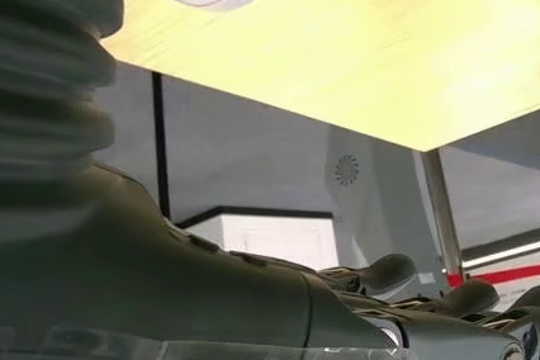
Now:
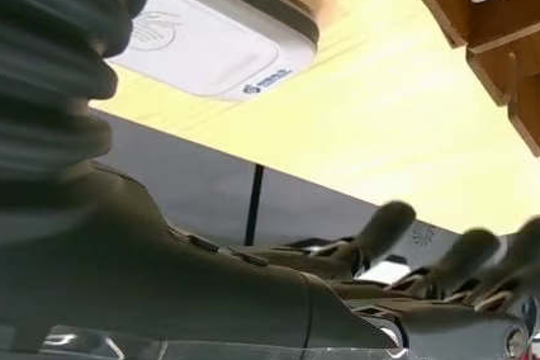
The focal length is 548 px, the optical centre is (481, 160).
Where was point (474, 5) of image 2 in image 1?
out of view
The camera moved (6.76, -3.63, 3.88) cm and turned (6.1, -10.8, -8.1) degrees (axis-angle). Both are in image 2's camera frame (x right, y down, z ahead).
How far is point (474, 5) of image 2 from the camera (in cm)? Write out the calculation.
In image 1: out of view, so can't triangulate
Depth ≈ 16.9 cm
